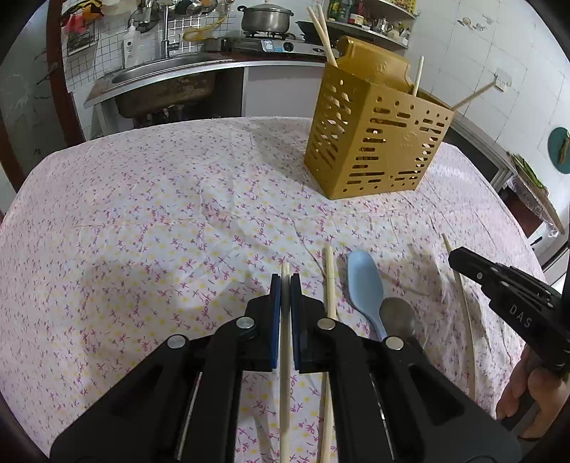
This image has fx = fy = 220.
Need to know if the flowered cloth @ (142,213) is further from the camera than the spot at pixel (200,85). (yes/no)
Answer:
no
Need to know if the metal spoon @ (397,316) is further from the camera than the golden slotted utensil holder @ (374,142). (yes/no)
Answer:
no
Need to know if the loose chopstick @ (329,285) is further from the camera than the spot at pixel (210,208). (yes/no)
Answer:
no
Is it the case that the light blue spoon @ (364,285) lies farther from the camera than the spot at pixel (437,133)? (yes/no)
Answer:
no
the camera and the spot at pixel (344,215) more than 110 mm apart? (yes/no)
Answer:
yes
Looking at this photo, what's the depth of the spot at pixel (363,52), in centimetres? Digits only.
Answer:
17.1
